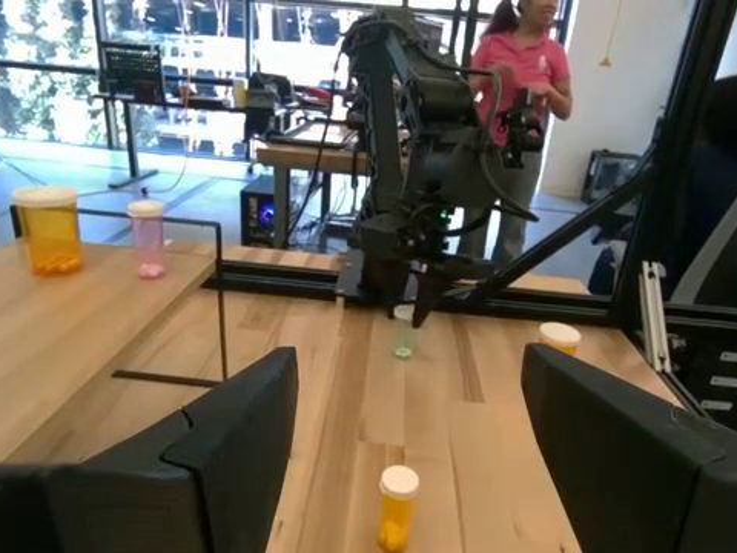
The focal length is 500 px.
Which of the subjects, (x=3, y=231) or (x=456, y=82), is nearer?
(x=456, y=82)

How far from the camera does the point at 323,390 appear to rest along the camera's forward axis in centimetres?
53.8

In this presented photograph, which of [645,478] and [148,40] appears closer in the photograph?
[645,478]

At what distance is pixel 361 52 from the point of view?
690 mm

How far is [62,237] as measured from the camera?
0.40 metres

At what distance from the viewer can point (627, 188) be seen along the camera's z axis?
0.68m

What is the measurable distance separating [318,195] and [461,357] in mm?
2654

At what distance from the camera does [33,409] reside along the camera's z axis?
0.25 metres

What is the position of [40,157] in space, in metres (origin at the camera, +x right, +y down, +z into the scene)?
(-3.008, -1.091, 4.497)

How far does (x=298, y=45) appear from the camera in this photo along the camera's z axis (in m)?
3.94

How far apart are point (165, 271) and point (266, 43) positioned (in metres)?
4.03

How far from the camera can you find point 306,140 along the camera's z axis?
2.14 meters

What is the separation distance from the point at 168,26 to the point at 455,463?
14.523 ft

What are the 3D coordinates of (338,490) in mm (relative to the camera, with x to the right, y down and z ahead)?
(-25, 179, 411)

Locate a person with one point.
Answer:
(521, 77)

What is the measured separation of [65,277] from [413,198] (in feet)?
1.14

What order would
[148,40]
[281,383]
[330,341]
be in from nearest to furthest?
[281,383] < [330,341] < [148,40]

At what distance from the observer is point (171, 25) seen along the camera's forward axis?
3.93 m
